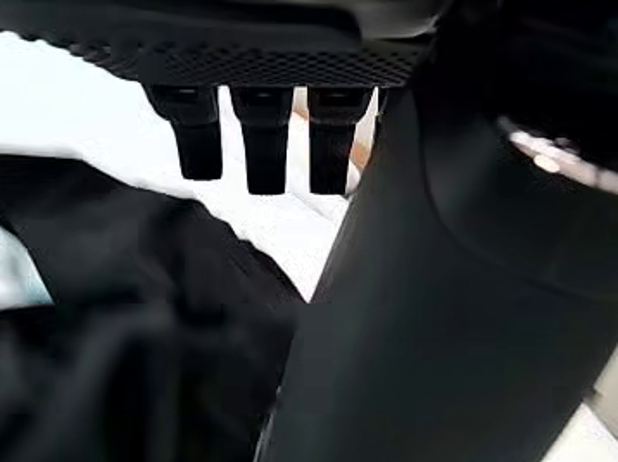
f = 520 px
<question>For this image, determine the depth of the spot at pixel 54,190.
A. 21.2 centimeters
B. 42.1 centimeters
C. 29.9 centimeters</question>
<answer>C. 29.9 centimeters</answer>
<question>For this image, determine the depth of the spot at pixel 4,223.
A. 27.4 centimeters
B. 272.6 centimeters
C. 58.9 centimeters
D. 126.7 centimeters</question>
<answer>A. 27.4 centimeters</answer>
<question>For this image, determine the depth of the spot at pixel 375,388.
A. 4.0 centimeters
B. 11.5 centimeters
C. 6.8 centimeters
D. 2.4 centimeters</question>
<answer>C. 6.8 centimeters</answer>
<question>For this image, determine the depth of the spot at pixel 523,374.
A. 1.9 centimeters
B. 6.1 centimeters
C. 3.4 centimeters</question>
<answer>B. 6.1 centimeters</answer>
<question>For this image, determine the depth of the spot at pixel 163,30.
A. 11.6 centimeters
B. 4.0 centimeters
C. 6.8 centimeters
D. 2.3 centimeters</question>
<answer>C. 6.8 centimeters</answer>
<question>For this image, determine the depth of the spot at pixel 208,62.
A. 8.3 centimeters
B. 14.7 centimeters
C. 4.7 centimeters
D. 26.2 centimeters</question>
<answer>A. 8.3 centimeters</answer>
